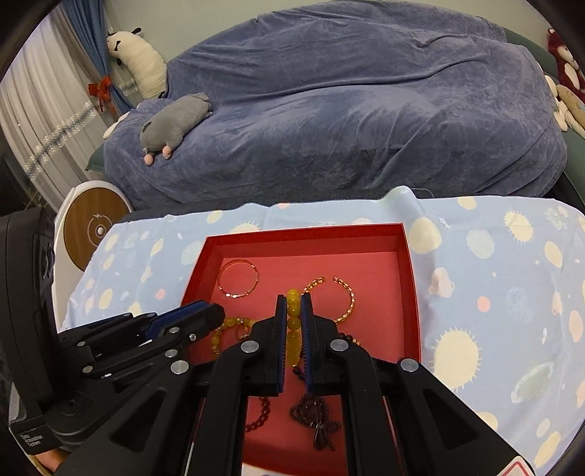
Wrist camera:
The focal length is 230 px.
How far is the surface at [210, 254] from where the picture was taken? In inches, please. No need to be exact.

11

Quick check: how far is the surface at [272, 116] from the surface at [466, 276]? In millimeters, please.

797

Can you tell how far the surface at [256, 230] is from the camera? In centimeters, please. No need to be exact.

33

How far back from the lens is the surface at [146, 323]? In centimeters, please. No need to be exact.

13

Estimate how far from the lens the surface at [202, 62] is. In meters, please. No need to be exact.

0.93

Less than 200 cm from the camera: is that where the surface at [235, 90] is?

Yes

